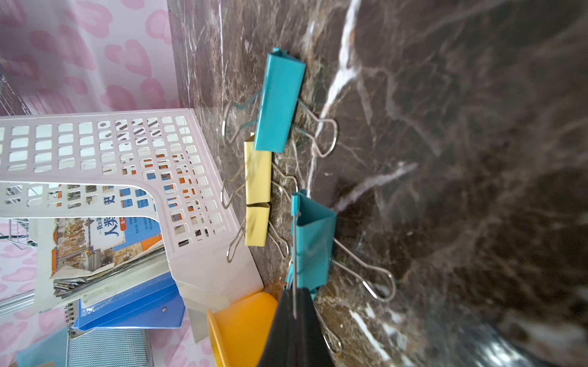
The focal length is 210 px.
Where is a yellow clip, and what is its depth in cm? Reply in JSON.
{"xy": [258, 159], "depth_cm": 15.6}
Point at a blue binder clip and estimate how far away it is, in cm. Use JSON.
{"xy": [284, 69], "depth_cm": 10.5}
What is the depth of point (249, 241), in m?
0.20
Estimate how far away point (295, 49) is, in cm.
11.5
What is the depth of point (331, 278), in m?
0.13
